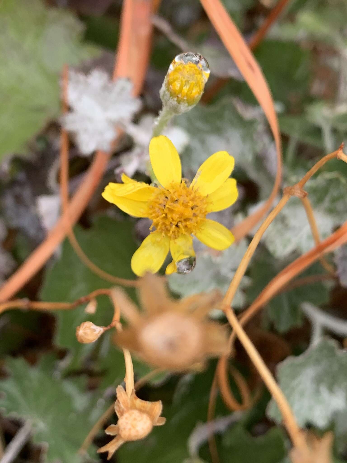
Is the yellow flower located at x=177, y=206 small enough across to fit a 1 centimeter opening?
No
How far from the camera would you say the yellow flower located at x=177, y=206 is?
Approx. 10.1 centimeters
